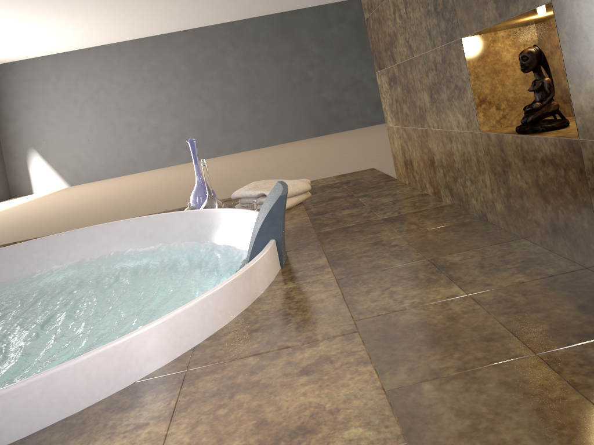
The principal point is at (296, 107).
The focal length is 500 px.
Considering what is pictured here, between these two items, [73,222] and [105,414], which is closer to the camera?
[105,414]

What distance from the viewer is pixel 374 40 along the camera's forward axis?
3165 millimetres

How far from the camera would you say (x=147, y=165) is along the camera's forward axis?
9.46 m

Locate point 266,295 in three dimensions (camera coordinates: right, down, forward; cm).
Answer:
(-8, 47, 127)

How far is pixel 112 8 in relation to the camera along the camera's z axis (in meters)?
7.12

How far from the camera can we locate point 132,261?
210cm

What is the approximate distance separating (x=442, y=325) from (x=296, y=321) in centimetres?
37

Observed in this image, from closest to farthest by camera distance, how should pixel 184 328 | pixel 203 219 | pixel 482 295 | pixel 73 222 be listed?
1. pixel 184 328
2. pixel 482 295
3. pixel 203 219
4. pixel 73 222

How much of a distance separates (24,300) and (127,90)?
26.3ft

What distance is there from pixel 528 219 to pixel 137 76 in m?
8.77

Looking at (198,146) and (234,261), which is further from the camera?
(198,146)

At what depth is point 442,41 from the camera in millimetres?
2041

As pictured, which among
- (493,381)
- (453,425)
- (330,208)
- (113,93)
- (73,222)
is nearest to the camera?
(453,425)

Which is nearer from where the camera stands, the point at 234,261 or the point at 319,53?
the point at 234,261

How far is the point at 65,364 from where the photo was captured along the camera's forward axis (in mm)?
874

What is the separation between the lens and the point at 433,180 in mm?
2531

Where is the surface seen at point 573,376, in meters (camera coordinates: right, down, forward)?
(0.50, 0.48, 0.90)

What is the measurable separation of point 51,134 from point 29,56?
1.49 metres

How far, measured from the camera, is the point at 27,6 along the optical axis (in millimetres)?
6239

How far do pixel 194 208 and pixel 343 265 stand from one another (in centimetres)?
90

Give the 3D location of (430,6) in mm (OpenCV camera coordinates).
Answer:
(560, -424, 2099)

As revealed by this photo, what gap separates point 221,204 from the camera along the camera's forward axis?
7.77 feet

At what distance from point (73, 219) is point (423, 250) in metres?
3.73
